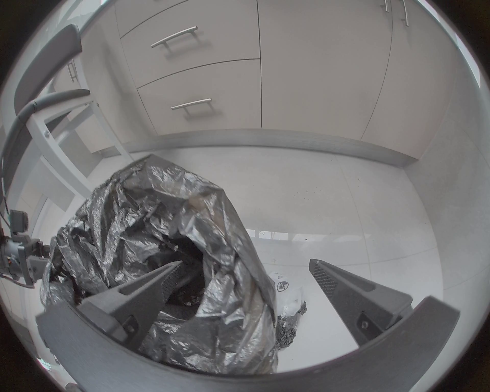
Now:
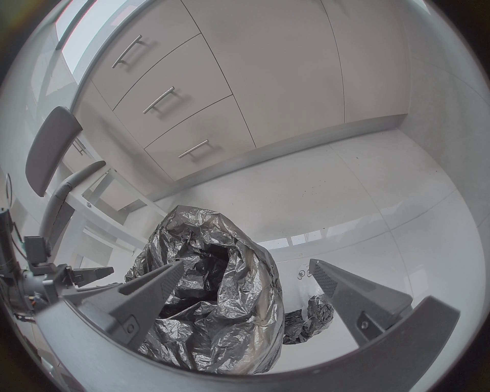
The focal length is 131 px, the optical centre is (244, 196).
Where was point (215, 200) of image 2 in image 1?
[196, 170]
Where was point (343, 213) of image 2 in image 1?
[331, 230]
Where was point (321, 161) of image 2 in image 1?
[323, 168]
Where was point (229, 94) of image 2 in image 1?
[255, 56]
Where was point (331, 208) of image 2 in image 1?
[319, 220]
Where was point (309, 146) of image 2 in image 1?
[315, 148]
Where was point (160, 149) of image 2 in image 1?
[154, 94]
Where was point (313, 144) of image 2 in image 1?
[319, 149]
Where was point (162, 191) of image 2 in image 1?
[143, 143]
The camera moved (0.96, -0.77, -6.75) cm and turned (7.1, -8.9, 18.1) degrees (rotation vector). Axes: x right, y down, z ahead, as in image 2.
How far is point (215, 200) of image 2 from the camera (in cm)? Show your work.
Same point in image 1: (196, 170)
Lens distortion: small
With the camera's turn undone = (196, 170) rotated by (-7.1, 8.9, -18.1) degrees = (215, 199)
Shift in y = 199 - 200 = -1 px, too small to triangulate
Depth by eye ~ 59.3 cm
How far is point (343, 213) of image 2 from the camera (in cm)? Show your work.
Same point in image 1: (331, 230)
Lens distortion: too large to triangulate
Depth by eye ~ 33.4 cm
